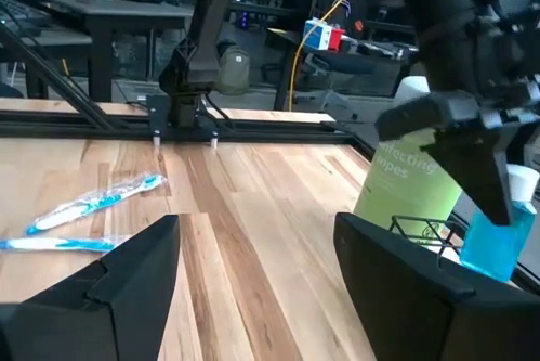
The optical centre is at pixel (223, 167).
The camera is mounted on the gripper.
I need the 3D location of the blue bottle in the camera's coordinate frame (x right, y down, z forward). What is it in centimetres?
(20.4, 6.0, 26.9)
